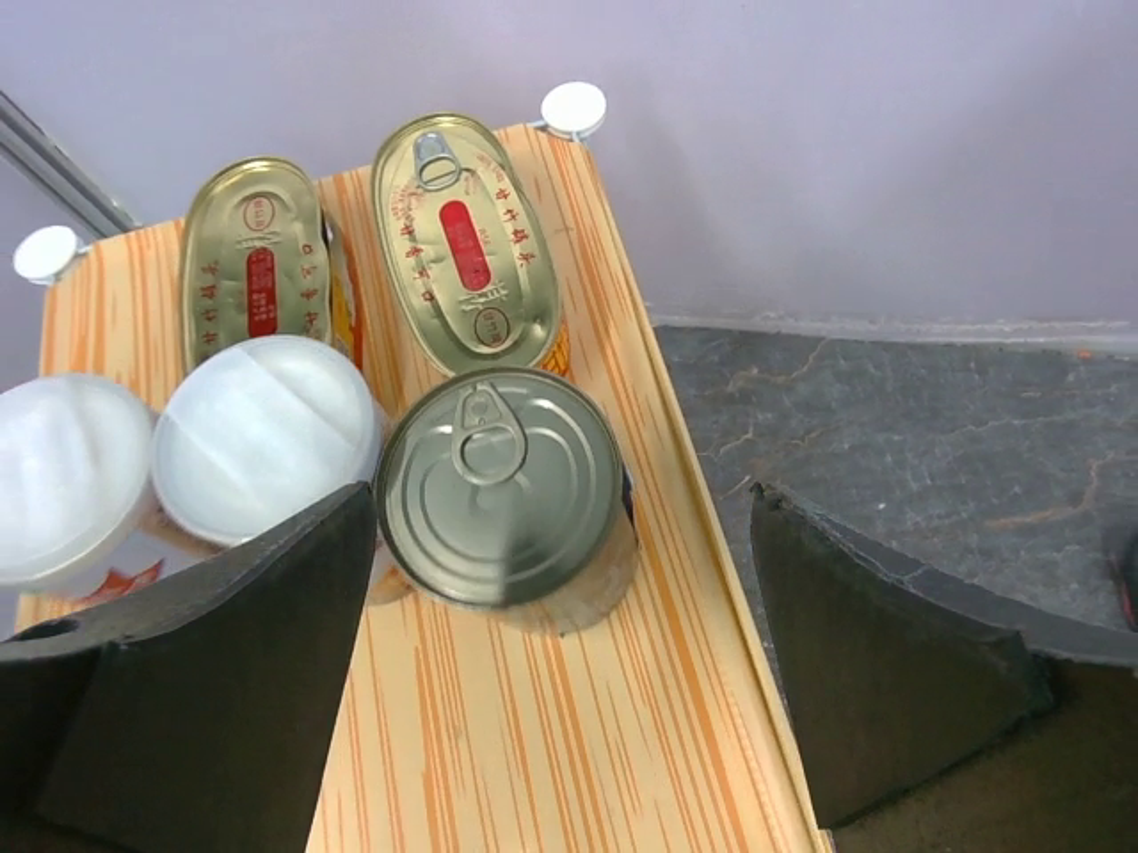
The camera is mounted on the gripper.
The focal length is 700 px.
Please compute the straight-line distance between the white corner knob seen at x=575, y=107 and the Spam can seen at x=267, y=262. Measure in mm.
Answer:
182 mm
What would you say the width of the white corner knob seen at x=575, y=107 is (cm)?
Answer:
3.5 cm
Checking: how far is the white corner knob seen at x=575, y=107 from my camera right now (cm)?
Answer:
37.7 cm
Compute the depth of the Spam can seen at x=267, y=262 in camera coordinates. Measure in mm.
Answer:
322 mm
